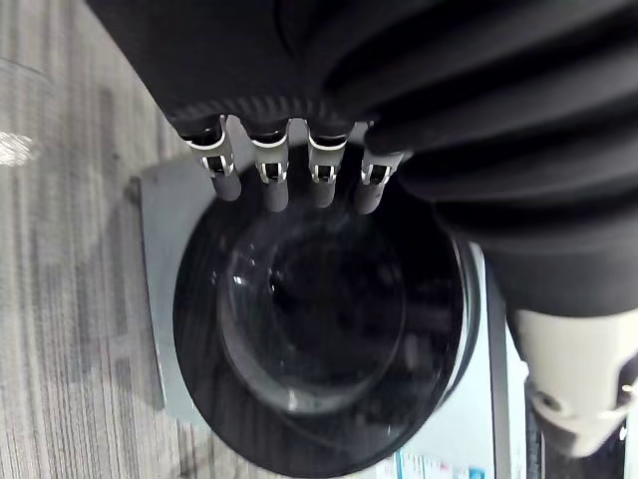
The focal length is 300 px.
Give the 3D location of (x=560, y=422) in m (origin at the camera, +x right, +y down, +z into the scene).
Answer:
(0.105, 0.078, 0.136)

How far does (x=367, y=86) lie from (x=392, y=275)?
1.092 feet

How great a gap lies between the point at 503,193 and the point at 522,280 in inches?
1.92

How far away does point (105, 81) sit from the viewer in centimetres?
60.0

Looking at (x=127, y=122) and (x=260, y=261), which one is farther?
(x=127, y=122)

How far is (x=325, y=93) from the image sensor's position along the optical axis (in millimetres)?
72

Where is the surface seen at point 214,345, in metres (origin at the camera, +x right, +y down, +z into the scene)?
(-0.173, 0.149, 0.469)

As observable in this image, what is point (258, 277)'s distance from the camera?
487mm

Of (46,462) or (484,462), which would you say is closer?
(484,462)

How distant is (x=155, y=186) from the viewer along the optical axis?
1.930 feet

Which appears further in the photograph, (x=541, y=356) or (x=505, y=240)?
(x=541, y=356)

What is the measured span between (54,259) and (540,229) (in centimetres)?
68.1

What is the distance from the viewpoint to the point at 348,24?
56 millimetres

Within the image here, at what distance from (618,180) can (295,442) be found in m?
0.431

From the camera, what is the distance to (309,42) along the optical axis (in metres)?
0.060

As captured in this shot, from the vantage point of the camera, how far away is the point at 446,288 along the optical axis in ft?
1.062

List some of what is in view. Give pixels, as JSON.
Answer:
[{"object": "dark glass door", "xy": [319, 330]}]

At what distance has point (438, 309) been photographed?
1.091 ft
